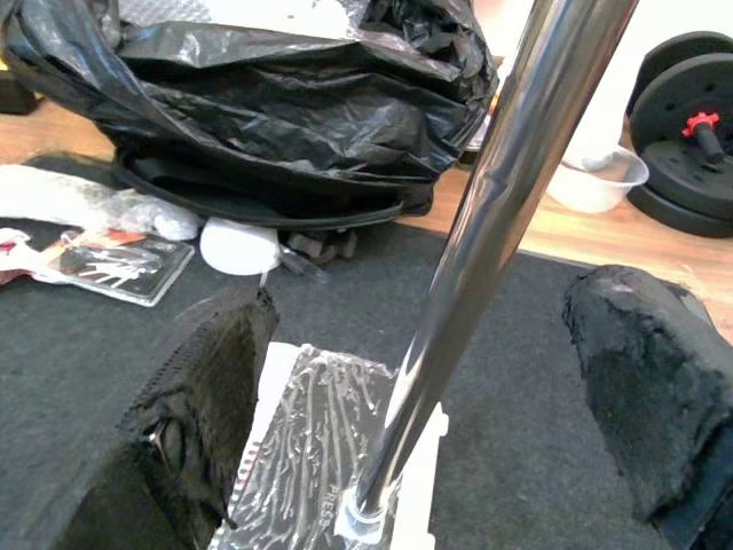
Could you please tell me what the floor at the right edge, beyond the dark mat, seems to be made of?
Wood or wood-look laminate
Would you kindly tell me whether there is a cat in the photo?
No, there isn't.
Looking at this photo, what's the depth of the pole at x=494, y=229? Roughly is fine.
about 0.11 m
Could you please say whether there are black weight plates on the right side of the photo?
Yes, there are.
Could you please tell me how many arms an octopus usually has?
An octopus usually has eight arms.
Please tell me the depth of point x=545, y=437 as seen from the camera. Roughly is fine.
about 0.41 m
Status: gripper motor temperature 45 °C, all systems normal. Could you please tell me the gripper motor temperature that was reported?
The reported gripper motor temperature is 45 °C.
